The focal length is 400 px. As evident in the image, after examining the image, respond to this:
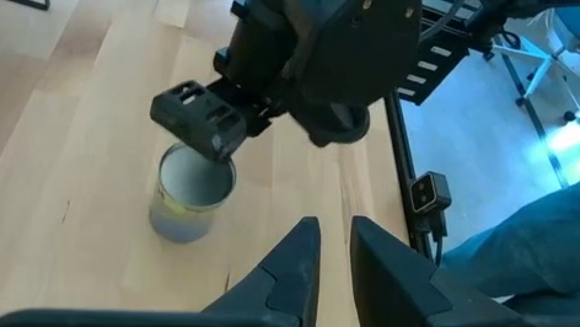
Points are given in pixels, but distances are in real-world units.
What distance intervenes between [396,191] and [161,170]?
0.340 metres

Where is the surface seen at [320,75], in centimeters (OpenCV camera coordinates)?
(1.5, -4.4, 20.1)

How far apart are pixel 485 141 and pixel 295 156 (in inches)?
75.82

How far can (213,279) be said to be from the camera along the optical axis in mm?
402

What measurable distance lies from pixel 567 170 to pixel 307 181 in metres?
2.328

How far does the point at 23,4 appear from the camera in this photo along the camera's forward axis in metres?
0.514

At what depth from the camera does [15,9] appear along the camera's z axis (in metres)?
0.504

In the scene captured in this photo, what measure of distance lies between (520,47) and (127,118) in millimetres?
3002

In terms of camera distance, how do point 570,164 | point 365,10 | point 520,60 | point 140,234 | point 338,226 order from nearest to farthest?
point 365,10 → point 140,234 → point 338,226 → point 570,164 → point 520,60

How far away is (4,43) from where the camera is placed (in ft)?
1.547

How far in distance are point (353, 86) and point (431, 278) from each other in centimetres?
15.4

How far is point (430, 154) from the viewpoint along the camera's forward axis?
191.7 centimetres

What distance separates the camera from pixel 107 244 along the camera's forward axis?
38.7 centimetres

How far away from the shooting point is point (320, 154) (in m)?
0.544

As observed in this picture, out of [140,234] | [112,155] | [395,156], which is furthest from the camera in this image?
[395,156]

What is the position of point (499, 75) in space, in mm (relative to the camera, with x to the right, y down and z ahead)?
(1390, -583, 2609)

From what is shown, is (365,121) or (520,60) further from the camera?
(520,60)

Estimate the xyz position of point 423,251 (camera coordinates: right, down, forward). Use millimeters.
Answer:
(173, 114, 512)

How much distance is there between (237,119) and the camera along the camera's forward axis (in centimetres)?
25.7

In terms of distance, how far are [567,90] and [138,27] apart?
3054 millimetres

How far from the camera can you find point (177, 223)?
0.373m

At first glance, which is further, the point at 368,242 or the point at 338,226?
the point at 338,226

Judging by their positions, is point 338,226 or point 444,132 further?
point 444,132
